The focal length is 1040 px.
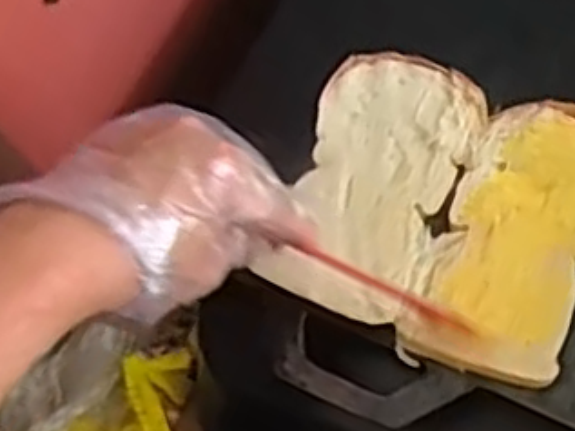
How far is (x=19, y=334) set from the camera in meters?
0.427

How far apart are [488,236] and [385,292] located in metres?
0.065

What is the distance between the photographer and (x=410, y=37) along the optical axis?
64.0cm

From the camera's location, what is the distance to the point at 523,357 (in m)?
0.527

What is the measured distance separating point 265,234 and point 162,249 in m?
0.072

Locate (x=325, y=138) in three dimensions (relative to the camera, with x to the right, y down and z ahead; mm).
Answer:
(24, -44, 603)

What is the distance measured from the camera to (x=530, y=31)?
63.3 cm

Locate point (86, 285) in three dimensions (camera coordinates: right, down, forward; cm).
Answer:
(-7.7, 2.8, 44.0)

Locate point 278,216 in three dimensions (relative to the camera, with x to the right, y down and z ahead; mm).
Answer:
(-2, 1, 499)

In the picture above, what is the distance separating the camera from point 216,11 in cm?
78.1

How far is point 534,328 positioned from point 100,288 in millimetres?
223

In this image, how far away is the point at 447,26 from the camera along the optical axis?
641 mm

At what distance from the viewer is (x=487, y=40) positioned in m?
0.636

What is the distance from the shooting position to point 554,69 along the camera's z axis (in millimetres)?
619

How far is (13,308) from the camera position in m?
0.425
